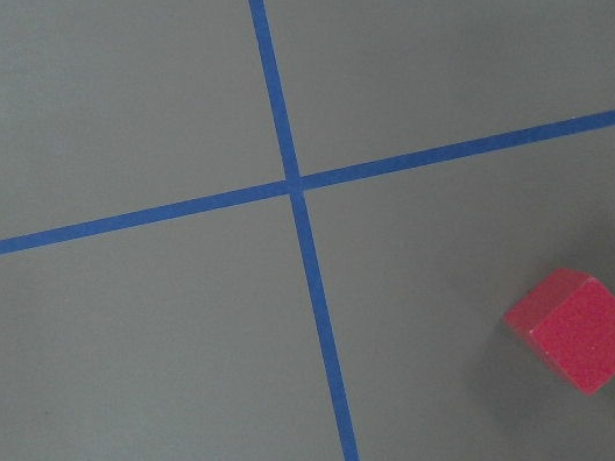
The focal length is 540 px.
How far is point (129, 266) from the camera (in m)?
0.378
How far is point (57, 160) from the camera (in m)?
0.383
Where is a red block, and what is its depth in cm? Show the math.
Position in the image: (570, 318)
Endpoints: (545, 359), (611, 296)
Span in the image = √((611 − 545)² + (359 − 296)²) = 91 px
Physical span ≈ 5.2 cm
Depth = focal length × physical span / span in the image = 540 × 5.2 / 91 = 30.9 cm
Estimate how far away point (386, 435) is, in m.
0.362
